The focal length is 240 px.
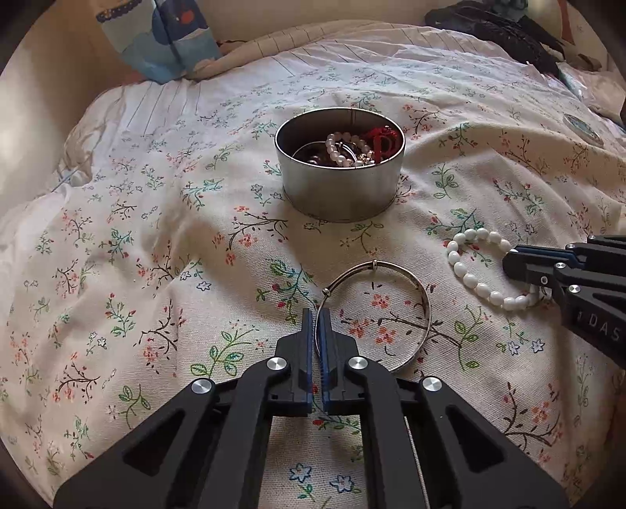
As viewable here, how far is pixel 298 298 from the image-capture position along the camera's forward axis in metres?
0.131

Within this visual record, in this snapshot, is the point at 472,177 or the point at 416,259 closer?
the point at 416,259

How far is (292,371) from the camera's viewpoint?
0.079m

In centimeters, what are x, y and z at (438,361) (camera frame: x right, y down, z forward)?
(6.4, 5.4, 10.1)

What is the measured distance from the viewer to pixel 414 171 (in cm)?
19.0

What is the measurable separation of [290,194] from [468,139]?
17.7 cm

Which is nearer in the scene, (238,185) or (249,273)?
(249,273)

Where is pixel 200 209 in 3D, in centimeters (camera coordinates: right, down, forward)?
(-8.6, -3.5, 17.1)

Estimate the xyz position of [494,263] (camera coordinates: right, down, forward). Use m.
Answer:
(0.122, 0.006, 0.126)

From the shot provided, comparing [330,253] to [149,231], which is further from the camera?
[149,231]

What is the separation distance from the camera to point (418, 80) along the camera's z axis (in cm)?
27.5

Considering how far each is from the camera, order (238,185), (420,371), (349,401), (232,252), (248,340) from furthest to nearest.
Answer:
(238,185)
(232,252)
(248,340)
(420,371)
(349,401)

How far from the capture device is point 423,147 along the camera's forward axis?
188mm

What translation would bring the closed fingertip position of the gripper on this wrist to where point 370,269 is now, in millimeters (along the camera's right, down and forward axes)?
(36, -26, 12)

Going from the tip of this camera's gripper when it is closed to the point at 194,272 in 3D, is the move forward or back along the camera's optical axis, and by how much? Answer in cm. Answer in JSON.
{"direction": "forward", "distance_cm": 2.6}

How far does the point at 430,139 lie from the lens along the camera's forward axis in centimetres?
18.6

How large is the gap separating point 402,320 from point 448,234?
71mm

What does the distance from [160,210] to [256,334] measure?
0.650 feet

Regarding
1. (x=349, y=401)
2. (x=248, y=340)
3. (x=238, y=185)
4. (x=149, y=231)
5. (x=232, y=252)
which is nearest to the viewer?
(x=349, y=401)

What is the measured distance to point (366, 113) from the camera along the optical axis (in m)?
0.182

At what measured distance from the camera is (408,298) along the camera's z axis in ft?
0.416

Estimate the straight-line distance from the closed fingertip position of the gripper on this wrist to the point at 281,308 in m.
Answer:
0.017

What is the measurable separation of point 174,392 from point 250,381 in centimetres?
8.5

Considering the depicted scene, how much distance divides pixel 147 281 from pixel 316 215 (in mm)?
167

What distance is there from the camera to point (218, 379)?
10.1 centimetres

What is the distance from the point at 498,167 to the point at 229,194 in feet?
0.775

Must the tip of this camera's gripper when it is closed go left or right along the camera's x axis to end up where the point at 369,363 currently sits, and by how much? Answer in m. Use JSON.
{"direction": "right", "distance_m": 0.021}
